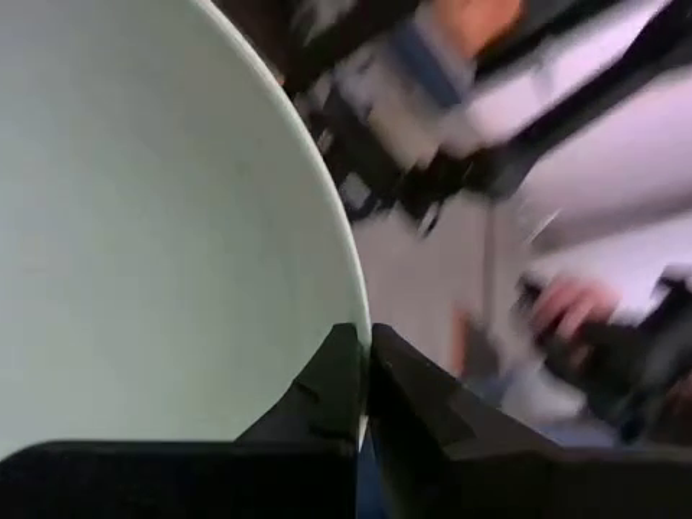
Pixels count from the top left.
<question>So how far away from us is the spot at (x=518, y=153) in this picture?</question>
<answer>Depth: 0.621 m.</answer>
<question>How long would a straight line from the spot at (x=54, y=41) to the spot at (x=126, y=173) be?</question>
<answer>About 0.035 m apart.</answer>
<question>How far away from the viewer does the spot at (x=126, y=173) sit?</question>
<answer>Estimated at 0.123 m.</answer>
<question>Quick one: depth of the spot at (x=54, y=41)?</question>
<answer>The camera is 0.107 m from the spot at (x=54, y=41).</answer>
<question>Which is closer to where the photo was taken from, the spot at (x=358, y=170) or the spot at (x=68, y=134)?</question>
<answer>Should be the spot at (x=68, y=134).</answer>
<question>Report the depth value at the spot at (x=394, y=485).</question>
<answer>0.075 m or so.</answer>
